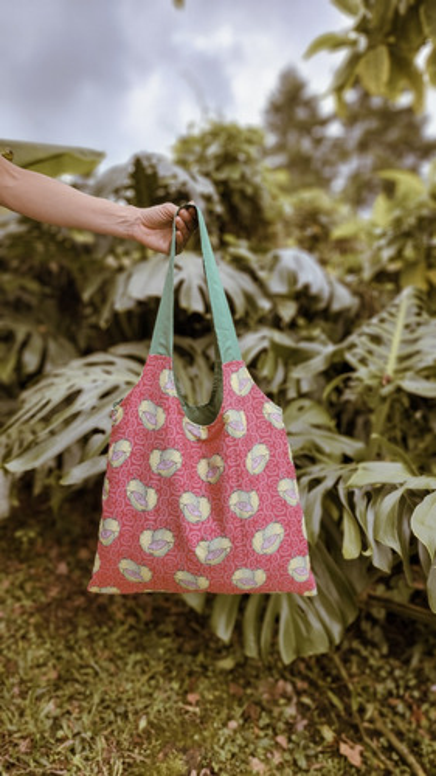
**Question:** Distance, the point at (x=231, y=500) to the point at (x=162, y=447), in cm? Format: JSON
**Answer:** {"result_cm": 14.0}

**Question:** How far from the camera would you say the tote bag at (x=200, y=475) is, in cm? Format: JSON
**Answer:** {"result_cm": 98.6}

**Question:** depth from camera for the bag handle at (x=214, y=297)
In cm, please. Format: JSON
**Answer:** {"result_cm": 98.7}

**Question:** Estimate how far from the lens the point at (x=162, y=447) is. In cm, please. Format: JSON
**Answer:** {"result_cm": 97.7}

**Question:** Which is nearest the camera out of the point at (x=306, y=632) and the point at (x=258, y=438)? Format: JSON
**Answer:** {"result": "point at (x=258, y=438)"}

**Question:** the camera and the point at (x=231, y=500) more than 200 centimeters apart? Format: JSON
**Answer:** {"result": false}

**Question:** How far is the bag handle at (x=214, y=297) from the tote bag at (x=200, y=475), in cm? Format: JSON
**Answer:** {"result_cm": 29.2}

